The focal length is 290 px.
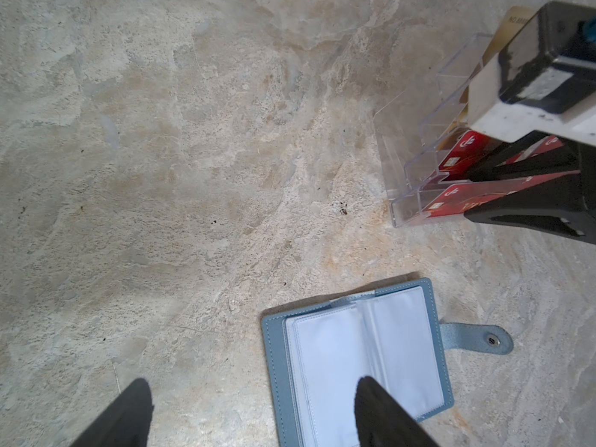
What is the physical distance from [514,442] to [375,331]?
0.184 m

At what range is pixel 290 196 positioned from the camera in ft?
0.792

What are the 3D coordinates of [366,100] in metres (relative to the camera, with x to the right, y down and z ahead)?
(0.063, -0.110, 0.293)

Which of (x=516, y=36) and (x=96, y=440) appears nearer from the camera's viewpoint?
(x=96, y=440)

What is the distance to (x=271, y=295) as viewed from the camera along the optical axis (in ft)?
0.727

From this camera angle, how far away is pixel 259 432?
0.202 metres

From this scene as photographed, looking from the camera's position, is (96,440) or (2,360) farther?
(2,360)

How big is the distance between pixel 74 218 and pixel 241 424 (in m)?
0.177

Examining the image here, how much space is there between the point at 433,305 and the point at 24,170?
33.3 cm

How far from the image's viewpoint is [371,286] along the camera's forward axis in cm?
26.2

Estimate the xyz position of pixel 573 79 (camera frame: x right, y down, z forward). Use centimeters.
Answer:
(11.4, -5.7, 14.3)

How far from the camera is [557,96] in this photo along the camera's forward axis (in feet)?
0.484

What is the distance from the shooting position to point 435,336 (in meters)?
0.273

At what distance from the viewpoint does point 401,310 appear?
0.850 ft

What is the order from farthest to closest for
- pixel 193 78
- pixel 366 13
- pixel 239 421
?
pixel 366 13 > pixel 193 78 > pixel 239 421

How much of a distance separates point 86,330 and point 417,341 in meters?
0.256

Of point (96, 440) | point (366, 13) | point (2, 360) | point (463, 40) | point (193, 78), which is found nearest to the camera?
point (96, 440)

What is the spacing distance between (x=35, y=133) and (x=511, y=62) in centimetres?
27.5

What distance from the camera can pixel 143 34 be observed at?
21.0 centimetres

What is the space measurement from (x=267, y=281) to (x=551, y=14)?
7.88 inches

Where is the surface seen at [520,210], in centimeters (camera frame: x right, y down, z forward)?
(14.3, -0.8, 21.6)

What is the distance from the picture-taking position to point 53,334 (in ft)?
0.512

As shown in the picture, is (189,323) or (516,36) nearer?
(516,36)
